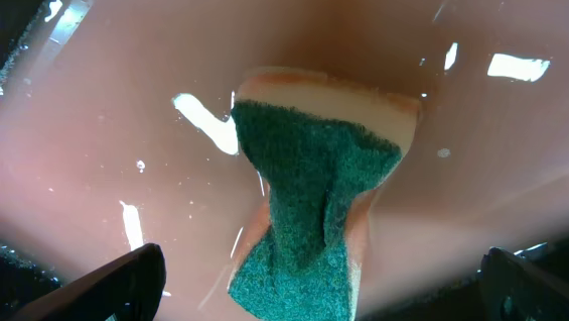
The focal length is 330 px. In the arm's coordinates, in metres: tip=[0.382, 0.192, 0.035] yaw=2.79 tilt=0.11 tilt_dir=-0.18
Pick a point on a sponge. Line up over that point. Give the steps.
Sponge: pixel (325, 130)
Spot straight below the gripper: (323, 245)
Error right in the image ≈ 0.000 m
Error up in the image ≈ 0.038 m
Image right, in the arm's axes = (cos(yaw), sin(yaw)) = (cos(2.79), sin(2.79)) = (-0.939, 0.344)
Image up, in the arm's axes = (-sin(yaw), cos(yaw)) = (-0.344, -0.939)
Move = error right × image right + error up × image up = 0.000 × (-0.939, 0.344) + 0.038 × (-0.344, -0.939) = (-0.013, -0.036) m
Target = tip + move = (0.382, 0.192) + (-0.013, -0.036) = (0.369, 0.156) m
Distance to move = √((-0.013)² + (-0.036)²) = 0.038 m
Lined up before moving (within 0.02 m)? 0.038 ≥ 0.02, so no
